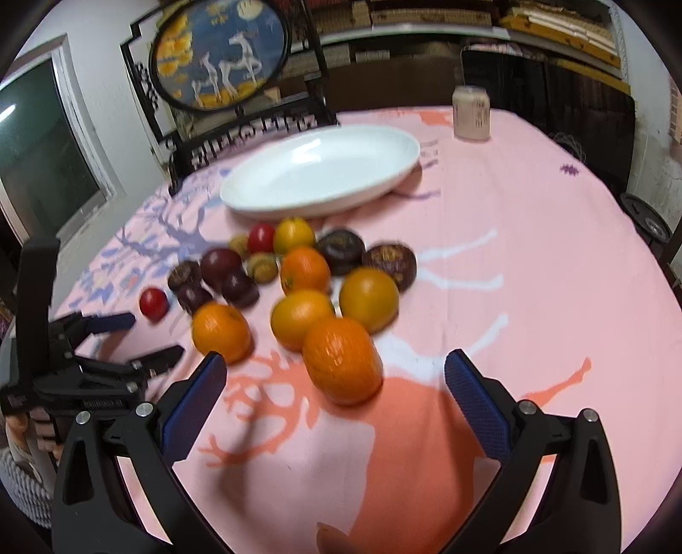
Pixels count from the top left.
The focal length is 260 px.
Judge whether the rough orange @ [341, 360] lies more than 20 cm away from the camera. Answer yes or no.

No.

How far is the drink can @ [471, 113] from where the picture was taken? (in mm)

314 mm.

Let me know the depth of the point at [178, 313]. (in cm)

21.1 cm.

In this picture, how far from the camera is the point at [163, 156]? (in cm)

115.6 cm.

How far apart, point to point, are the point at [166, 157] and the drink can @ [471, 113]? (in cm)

156.3 cm.

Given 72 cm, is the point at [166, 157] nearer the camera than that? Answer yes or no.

No.

